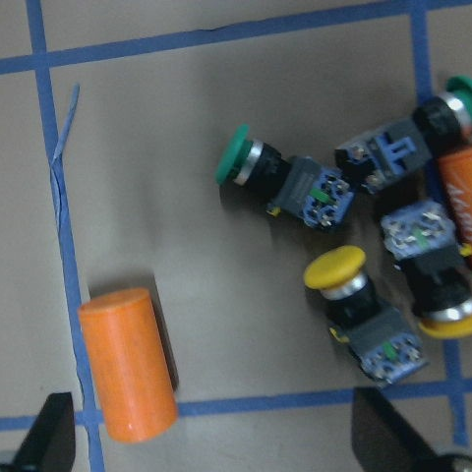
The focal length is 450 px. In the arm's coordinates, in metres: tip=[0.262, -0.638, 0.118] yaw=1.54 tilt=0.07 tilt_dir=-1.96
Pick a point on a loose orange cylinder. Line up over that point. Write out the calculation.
Loose orange cylinder: pixel (127, 364)
Where the gripper would land: (207, 311)
Gap right in the image ≈ -0.047 m
Gap up in the image ≈ -0.025 m
Image right, in the arm's axes = (cos(yaw), sin(yaw)) = (cos(1.54), sin(1.54)) = (0.031, 1.000)
Image up, in the arm's axes = (-sin(yaw), cos(yaw)) = (-1.000, 0.031)
Move = gap right * image right + gap up * image up = -0.047 * (0.031, 1.000) + (-0.025) * (-1.000, 0.031) = (0.024, -0.048) m
Goal = tip + move = (0.262, -0.638) + (0.024, -0.048) = (0.286, -0.686) m
Length of the move = sqrt(0.024^2 + (-0.048)^2) = 0.054 m
Lined up before the move (within 0.02 m)? 0.054 >= 0.02, so no
